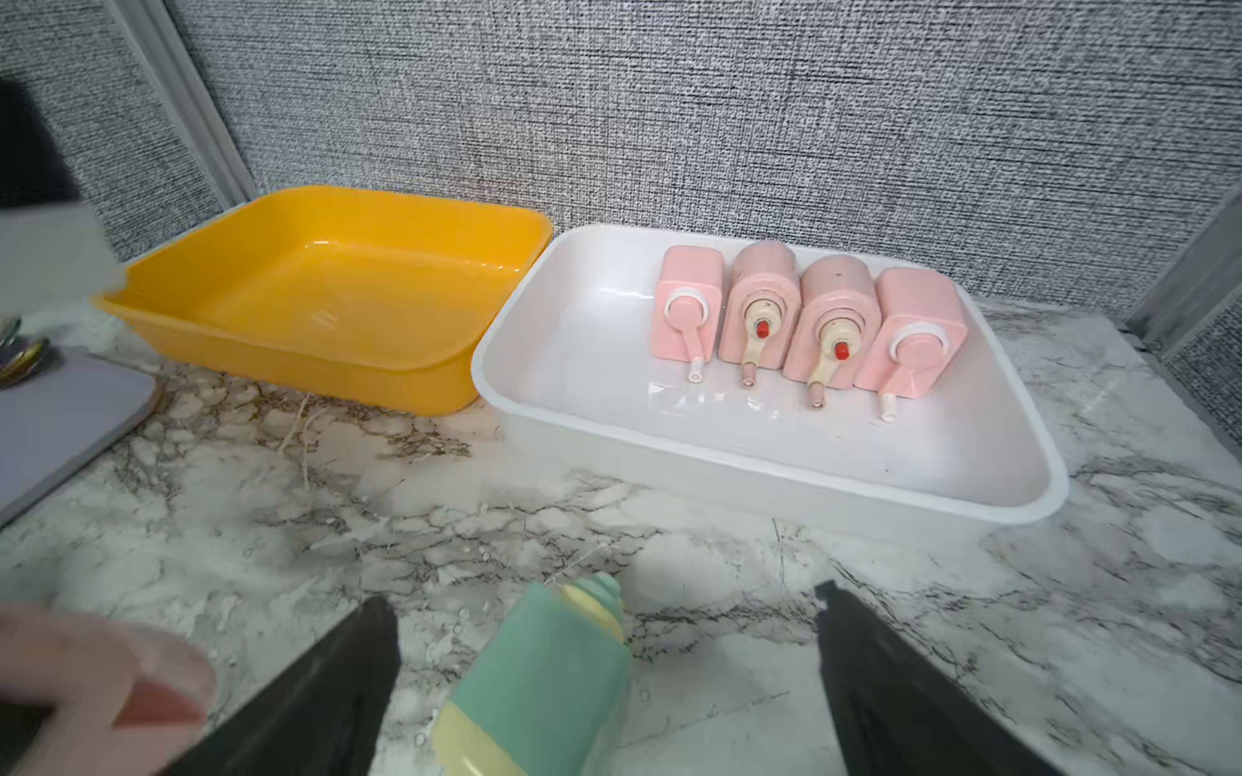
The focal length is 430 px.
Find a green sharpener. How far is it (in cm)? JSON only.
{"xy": [543, 678], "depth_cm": 16.3}
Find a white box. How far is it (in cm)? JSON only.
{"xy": [805, 501], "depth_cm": 25.9}
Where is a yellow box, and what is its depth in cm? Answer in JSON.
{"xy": [303, 377], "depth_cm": 34.4}
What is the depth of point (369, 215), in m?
0.514
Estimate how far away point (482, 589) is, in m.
0.265
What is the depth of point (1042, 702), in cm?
22.0
